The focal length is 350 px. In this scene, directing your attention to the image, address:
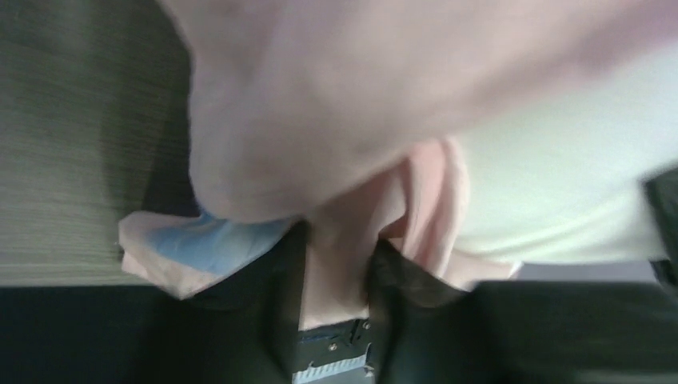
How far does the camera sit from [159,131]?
242 millimetres

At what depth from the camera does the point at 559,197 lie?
0.449ft

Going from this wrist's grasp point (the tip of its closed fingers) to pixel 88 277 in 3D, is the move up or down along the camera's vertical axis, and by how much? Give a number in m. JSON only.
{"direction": "down", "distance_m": 0.041}

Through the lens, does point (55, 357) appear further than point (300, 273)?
No

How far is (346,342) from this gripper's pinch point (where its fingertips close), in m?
0.360

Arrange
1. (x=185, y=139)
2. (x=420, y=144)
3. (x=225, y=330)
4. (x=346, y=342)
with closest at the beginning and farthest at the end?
1. (x=225, y=330)
2. (x=420, y=144)
3. (x=185, y=139)
4. (x=346, y=342)

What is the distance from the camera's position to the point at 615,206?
13.8cm

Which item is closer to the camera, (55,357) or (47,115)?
(55,357)

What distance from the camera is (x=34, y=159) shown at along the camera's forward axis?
0.204 m

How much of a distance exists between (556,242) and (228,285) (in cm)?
13.9

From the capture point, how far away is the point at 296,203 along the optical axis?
129 millimetres

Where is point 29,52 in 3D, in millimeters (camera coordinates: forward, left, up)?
(188, 170, 78)

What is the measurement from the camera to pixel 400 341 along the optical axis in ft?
0.254

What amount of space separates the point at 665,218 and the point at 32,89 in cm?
31.7

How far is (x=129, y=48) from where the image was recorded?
8.47 inches

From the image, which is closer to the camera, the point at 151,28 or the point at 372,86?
the point at 372,86

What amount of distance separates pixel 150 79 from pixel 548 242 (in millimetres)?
250

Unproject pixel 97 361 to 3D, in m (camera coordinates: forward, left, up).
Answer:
(0.031, 0.022, -0.015)

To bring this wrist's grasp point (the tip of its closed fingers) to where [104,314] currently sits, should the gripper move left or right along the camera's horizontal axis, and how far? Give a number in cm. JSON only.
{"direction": "left", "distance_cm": 2.0}

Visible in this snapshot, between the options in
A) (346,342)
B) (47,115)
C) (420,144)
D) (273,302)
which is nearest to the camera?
(273,302)

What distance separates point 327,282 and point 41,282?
21.6cm

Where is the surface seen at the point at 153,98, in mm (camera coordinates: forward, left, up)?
(232, 126, 65)

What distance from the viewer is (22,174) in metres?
0.203

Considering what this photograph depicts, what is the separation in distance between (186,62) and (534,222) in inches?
9.18

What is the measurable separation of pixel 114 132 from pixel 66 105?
29 millimetres

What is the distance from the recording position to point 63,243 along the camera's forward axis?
0.227m

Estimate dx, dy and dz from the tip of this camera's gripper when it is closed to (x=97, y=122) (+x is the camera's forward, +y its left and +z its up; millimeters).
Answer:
(68, 151, 64)
